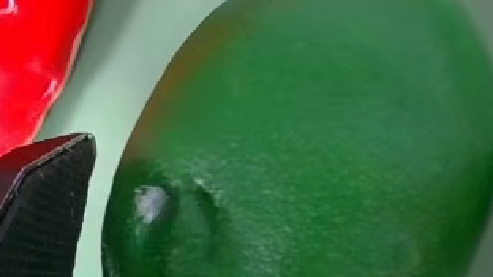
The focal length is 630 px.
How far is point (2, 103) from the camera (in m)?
0.136
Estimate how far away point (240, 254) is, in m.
0.078
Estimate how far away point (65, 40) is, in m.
0.140
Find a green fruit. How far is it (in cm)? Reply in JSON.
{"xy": [310, 203], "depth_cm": 7.9}
